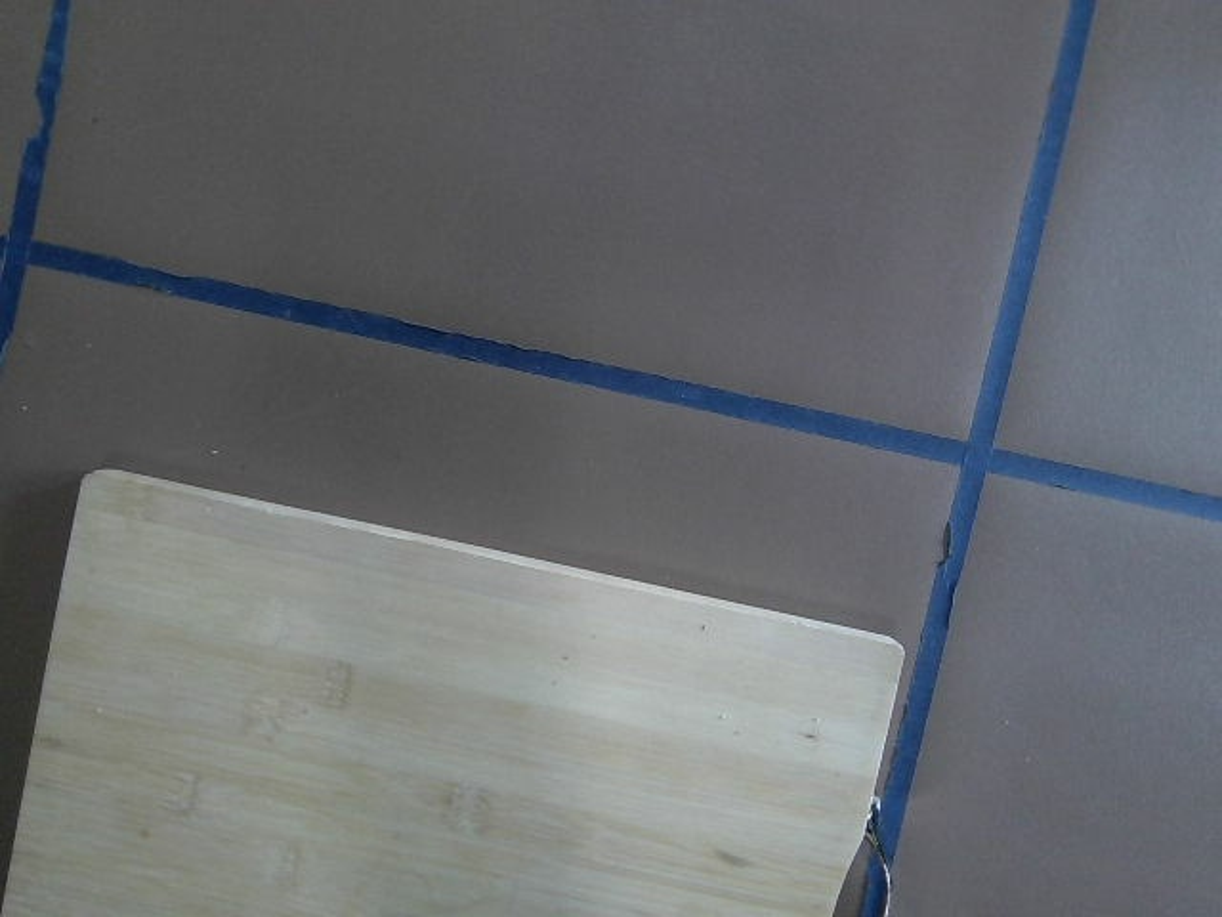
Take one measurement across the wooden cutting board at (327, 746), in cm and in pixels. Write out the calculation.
True size ≈ 33.2 cm
Edge pixels: (43, 690), (852, 852)
Size in the image = √((852 − 43)² + (852 − 690)²) = 825 px
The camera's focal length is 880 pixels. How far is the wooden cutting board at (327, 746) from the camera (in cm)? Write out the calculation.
Distance = focal length × true size / size in the image = 880 × 33.2 / 825 = 35.4 cm
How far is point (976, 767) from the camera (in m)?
0.37
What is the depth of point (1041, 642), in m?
0.37
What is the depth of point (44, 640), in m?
0.36
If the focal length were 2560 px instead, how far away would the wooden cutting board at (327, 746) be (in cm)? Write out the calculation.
Distance = focal length × true size / size in the image = 2560 × 33.2 / 825 = 103.0 cm
